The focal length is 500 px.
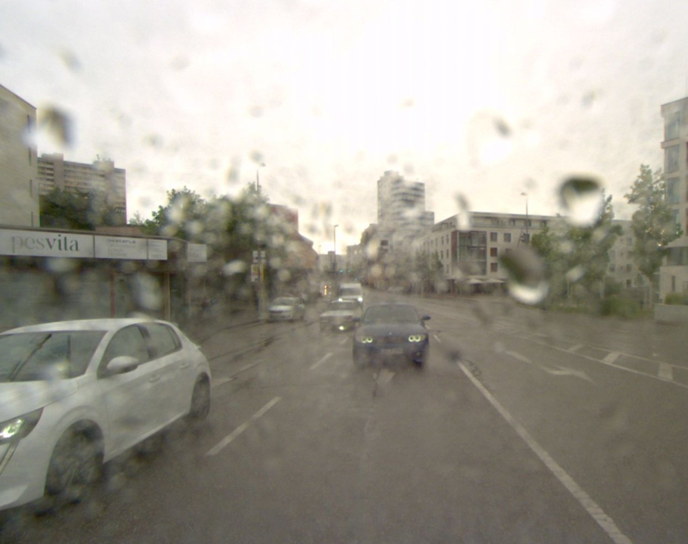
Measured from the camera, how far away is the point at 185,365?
647cm

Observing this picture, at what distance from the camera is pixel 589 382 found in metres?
8.58

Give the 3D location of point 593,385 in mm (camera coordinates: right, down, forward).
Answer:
(4457, 2011, 8263)

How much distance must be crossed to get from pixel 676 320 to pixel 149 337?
21434mm

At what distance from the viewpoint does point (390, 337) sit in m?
10.6

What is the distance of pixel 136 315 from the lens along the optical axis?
2318cm

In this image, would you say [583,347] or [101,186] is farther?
[101,186]

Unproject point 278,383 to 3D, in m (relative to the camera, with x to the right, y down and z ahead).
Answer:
(-1.27, 2.28, 10.18)

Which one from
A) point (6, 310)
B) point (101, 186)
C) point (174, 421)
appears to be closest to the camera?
point (174, 421)

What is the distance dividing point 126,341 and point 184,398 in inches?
42.1

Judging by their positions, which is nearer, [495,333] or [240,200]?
[495,333]

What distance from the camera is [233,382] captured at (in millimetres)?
10571

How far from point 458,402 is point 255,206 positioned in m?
42.7

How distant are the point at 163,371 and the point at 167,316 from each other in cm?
2358

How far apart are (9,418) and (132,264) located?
56.2 ft

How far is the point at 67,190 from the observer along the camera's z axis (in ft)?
218

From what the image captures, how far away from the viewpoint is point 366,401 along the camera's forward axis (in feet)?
26.1

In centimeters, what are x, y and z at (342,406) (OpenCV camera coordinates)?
(2, 211, 773)

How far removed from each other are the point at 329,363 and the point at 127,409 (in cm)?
790

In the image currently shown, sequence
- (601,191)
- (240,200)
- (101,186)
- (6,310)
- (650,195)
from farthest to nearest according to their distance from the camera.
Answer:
(101,186), (240,200), (601,191), (650,195), (6,310)

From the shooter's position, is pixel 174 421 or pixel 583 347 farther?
pixel 583 347

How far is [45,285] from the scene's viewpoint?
62.7ft

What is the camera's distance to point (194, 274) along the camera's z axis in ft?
110
